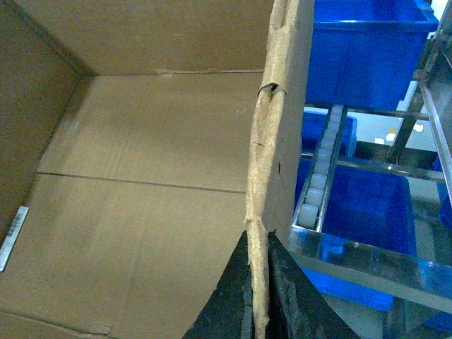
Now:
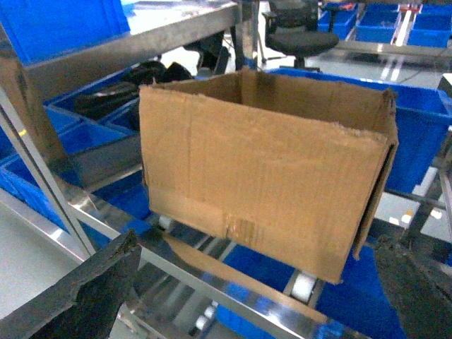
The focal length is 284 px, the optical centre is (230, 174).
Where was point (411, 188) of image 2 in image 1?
[394, 104]
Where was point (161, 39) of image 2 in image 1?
out of view
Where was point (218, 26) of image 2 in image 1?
out of view
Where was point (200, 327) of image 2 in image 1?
hidden
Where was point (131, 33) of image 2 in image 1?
out of view
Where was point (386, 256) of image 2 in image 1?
on the gripper
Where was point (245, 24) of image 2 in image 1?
out of view
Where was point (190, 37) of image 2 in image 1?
out of view
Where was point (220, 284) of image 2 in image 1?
hidden
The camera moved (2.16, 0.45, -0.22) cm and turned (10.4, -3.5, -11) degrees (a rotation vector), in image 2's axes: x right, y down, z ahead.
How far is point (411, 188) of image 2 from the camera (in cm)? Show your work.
In image 1: (394, 104)
Lens distortion: small
With the camera's turn undone = (394, 104) rotated by (-10.4, 3.5, 11) degrees = (420, 190)
Parallax in x = 420 - 411 = 9 px, too small to triangulate
Depth: about 65.3 cm
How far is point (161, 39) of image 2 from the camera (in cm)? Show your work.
In image 1: out of view, so can't triangulate
Depth: about 66.3 cm
